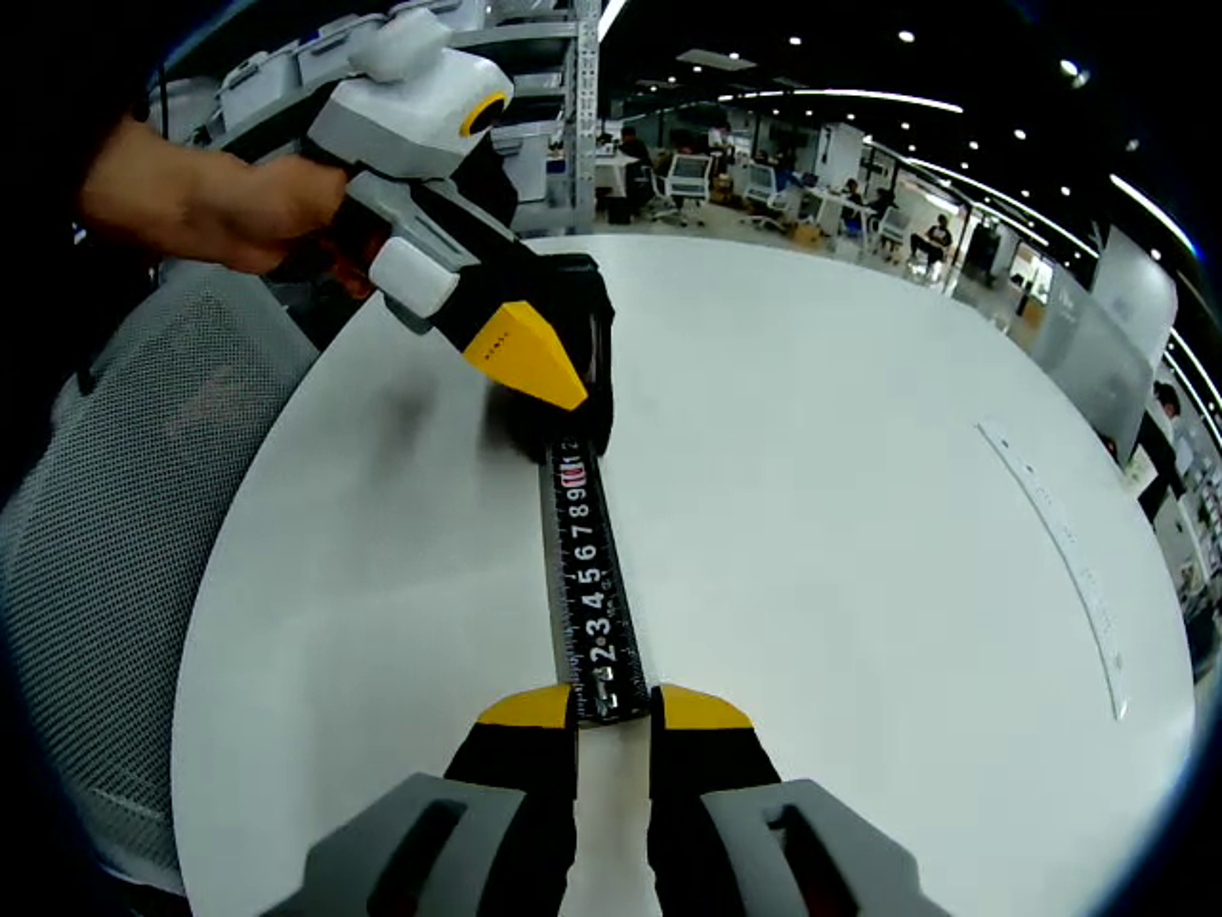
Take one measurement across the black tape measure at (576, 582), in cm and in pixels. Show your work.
Actual span ≈ 2.4 cm
Edges: (552, 588), (619, 574)
Apparent span = √((619 − 552)² + (588 − 574)²) = 68 px
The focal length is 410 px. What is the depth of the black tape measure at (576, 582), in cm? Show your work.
Depth = focal length × actual span ÷ apparent span = 410 × 2.4 ÷ 68 = 14.5 cm
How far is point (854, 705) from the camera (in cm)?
12.0
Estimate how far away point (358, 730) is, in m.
0.104
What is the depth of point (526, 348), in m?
0.143
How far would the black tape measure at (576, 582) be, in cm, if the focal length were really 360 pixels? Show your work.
Depth = focal length × actual span ÷ apparent span = 360 × 2.4 ÷ 68 = 12.7 cm
